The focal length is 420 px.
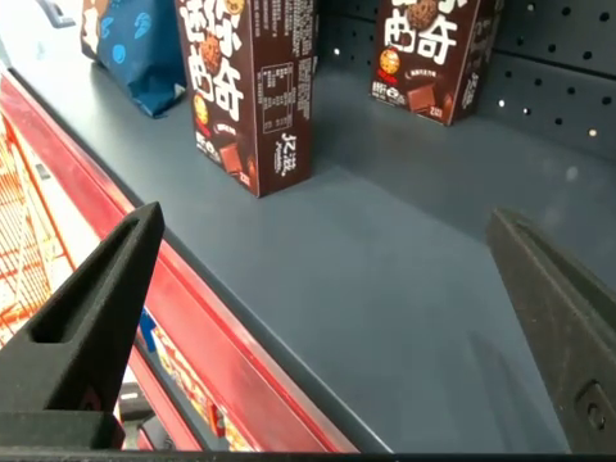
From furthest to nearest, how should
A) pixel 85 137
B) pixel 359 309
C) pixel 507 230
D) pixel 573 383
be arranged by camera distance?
pixel 85 137
pixel 359 309
pixel 507 230
pixel 573 383

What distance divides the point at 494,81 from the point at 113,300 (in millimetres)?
358

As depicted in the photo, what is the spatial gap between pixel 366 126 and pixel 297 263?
16.0cm

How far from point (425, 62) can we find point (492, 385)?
10.17 inches

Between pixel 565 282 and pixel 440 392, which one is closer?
pixel 565 282

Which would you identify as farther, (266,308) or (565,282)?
(266,308)

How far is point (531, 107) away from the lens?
336 mm

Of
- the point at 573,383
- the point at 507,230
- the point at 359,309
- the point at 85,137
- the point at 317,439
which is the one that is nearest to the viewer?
the point at 573,383

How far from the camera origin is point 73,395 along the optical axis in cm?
7.0

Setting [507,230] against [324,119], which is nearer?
[507,230]

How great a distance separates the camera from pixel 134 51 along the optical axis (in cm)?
33.9

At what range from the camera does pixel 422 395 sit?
0.546 feet

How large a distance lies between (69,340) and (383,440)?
120 millimetres

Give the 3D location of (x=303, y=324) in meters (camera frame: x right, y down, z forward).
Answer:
(-0.002, 0.042, 0.192)

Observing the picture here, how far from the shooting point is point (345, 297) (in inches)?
7.99

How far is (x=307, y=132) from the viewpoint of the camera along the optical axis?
0.26 meters

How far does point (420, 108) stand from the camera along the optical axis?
0.36m

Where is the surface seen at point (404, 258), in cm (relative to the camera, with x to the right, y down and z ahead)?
(5.1, 1.4, 22.2)

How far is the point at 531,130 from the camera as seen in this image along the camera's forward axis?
338 mm

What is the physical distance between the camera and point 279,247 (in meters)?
0.23

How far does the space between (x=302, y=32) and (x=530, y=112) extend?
213mm

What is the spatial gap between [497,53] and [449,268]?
0.22m

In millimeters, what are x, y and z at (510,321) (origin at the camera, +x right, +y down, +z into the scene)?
(92, 41, 194)
